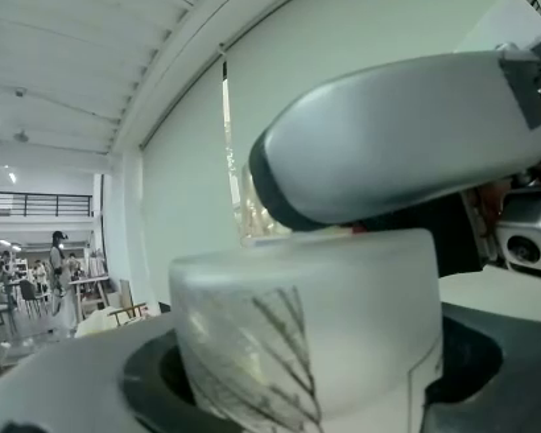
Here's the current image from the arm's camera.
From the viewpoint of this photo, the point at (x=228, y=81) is 1261 millimeters away.
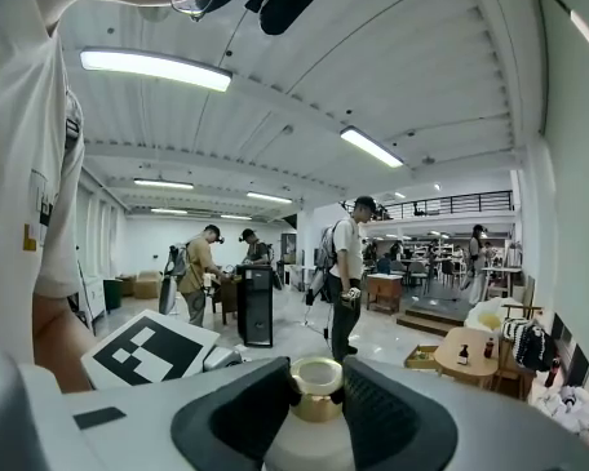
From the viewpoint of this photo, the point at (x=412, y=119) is 2128 millimeters away.
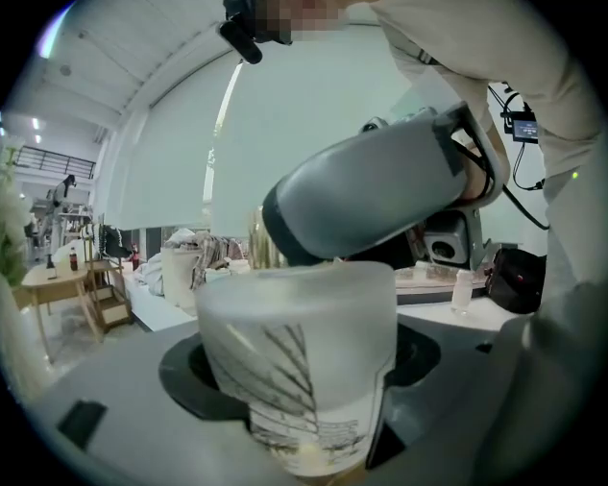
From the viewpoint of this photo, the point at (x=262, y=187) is 631 millimeters away.
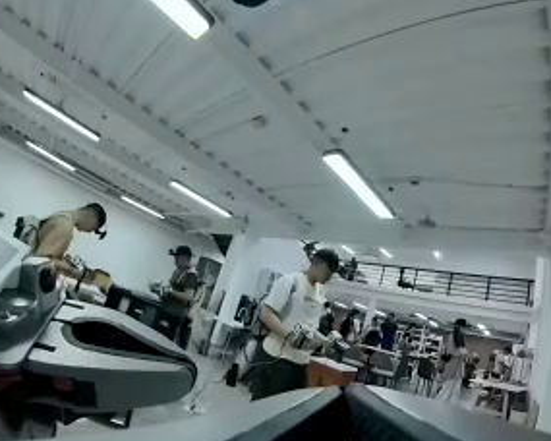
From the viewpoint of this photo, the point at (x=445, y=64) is 1547 millimeters away.
